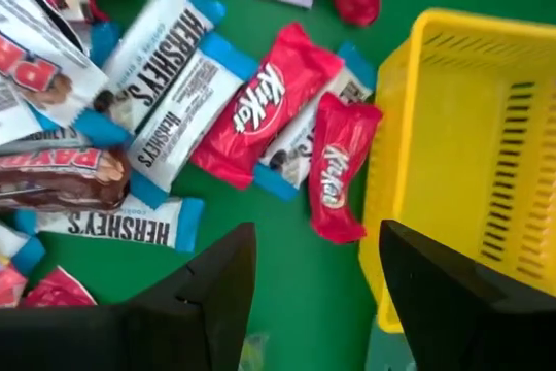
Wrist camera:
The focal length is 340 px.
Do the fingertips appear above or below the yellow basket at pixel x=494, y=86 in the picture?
In the picture, the fingertips are below the yellow basket at pixel x=494, y=86.

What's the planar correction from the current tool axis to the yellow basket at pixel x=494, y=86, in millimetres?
Move the gripper 125 millimetres right and 40 millimetres up.

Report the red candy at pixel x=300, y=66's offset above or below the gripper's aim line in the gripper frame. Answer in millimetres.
The up/down move of the end effector in its own frame that lines it up with the red candy at pixel x=300, y=66 is 52 millimetres up.

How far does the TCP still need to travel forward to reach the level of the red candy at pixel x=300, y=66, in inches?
Around 3.6 inches to go.

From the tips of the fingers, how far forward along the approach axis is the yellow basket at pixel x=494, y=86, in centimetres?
Estimated 12.7 centimetres.

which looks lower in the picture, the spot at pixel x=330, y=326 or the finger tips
The spot at pixel x=330, y=326 is lower in the picture.

